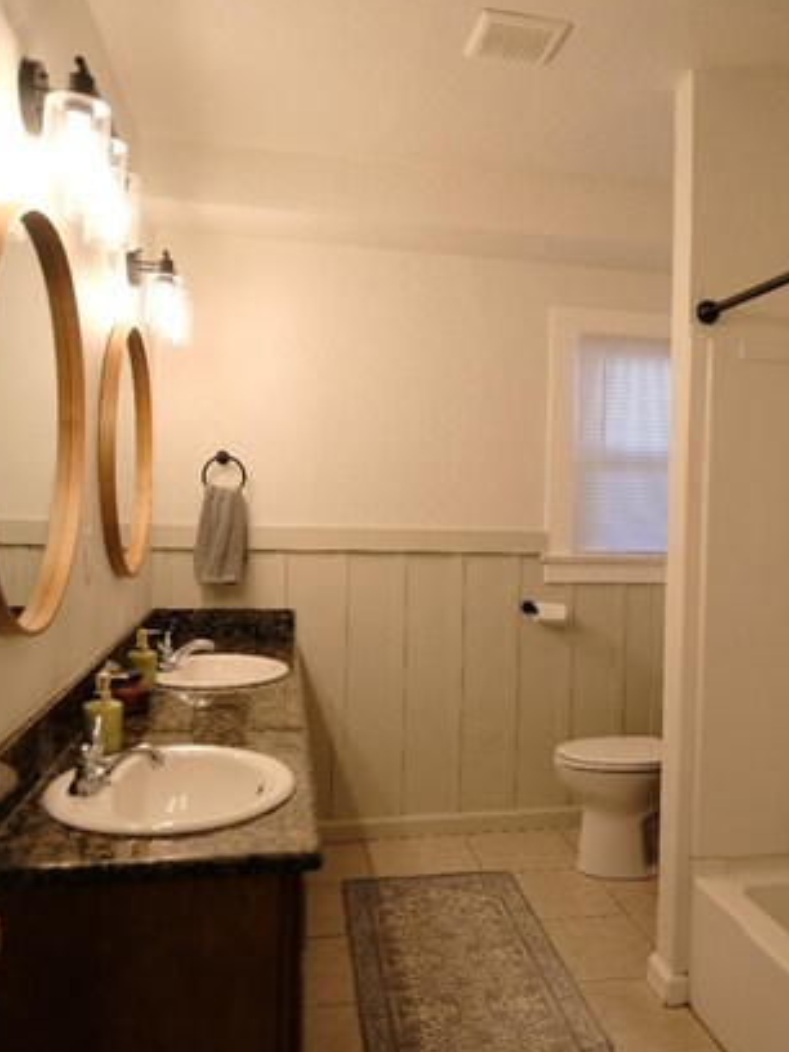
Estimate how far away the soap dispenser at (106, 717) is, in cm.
175.4
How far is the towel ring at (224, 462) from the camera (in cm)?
317.2
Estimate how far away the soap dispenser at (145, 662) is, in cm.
234.0
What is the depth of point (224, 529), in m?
3.092
